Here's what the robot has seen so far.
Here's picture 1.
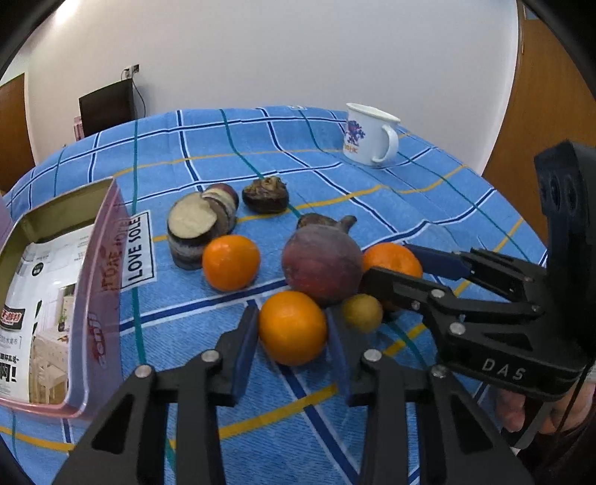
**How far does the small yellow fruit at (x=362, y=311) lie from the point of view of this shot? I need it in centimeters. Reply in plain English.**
Roughly 12.5 centimetres from the viewpoint.

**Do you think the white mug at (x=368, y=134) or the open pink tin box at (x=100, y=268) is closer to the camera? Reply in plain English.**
Looks like the open pink tin box.

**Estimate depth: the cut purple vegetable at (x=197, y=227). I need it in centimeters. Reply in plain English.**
Roughly 14.1 centimetres.

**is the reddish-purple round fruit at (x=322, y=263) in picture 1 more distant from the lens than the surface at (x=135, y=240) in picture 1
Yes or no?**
No.

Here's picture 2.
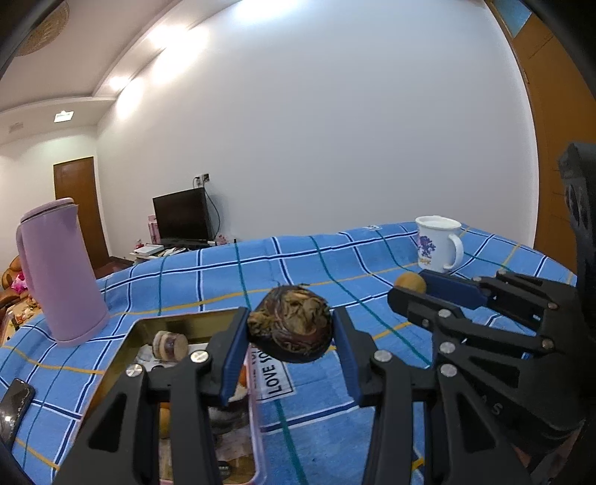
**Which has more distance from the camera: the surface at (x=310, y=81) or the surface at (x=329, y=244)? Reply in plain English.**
Farther: the surface at (x=310, y=81)

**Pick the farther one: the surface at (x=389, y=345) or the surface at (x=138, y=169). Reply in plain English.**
It would be the surface at (x=138, y=169).

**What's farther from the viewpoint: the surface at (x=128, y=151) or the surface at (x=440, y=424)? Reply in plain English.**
the surface at (x=128, y=151)

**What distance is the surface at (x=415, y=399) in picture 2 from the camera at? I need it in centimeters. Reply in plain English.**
I'd say 6.3 centimetres.

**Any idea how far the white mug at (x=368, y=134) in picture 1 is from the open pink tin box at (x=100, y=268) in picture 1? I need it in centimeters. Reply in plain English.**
About 38.6 centimetres.

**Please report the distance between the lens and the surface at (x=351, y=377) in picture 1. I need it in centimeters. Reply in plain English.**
Around 7.1 centimetres.

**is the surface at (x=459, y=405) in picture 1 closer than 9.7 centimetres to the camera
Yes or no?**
Yes.

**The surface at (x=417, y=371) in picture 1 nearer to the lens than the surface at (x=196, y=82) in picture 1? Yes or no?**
Yes.

